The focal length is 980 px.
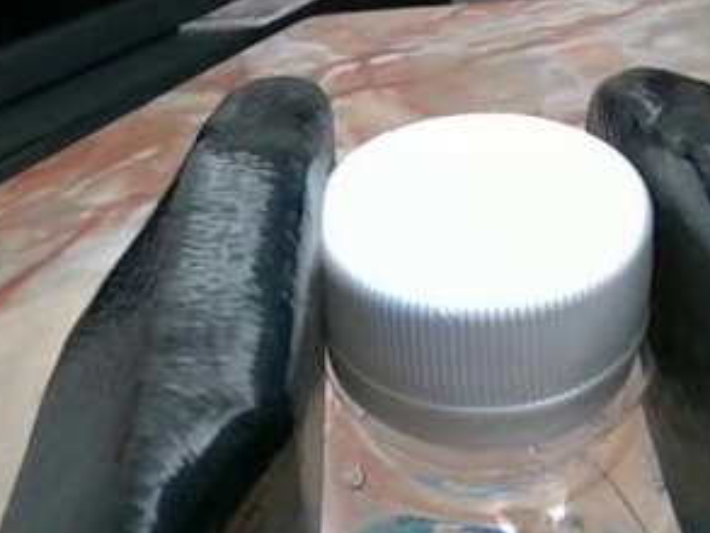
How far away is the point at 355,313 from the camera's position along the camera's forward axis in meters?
0.07

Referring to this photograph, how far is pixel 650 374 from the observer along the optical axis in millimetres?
81

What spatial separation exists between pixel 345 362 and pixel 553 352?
1.6 cm

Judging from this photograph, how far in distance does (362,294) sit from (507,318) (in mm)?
11

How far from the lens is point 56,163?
0.68m

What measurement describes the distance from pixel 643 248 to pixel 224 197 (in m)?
0.03

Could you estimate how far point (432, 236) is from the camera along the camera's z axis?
76 mm

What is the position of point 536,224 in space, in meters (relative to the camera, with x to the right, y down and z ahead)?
(0.014, -0.003, 0.075)

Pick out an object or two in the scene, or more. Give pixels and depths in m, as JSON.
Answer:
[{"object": "white cap", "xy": [485, 245], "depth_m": 0.074}]

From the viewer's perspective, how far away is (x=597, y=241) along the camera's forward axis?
7.3cm

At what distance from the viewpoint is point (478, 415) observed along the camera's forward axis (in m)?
0.07

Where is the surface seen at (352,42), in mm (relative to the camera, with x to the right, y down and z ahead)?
(-4, -182, 775)

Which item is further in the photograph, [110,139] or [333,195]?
[110,139]

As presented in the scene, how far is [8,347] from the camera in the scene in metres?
0.44

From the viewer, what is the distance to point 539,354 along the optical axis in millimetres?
72

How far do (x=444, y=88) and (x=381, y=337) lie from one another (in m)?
0.56
